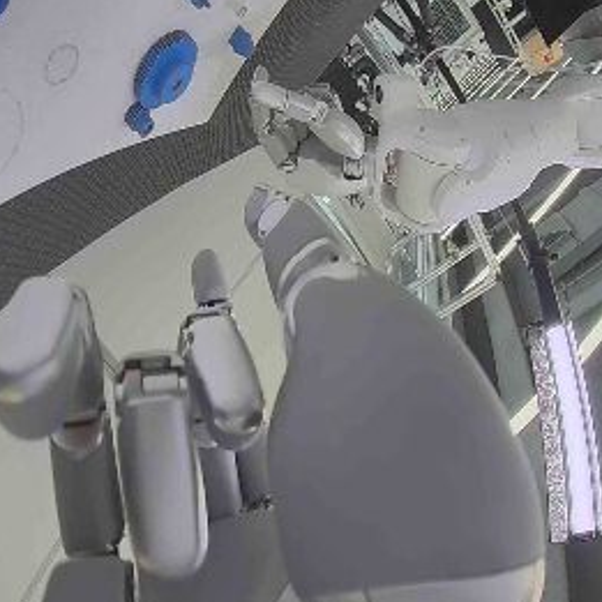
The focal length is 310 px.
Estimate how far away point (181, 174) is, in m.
0.49
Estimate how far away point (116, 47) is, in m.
0.16
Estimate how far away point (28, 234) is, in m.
0.22
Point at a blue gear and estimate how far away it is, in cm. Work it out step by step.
Position in the image: (167, 68)
Endpoints: (147, 107), (184, 33)
Apparent size = √((184 - 147)² + (107 - 33)²) = 83 px
Physical size ≈ 6.0 cm
Depth = focal length × physical size / apparent size = 310 × 6.0 / 83 = 22.4 cm
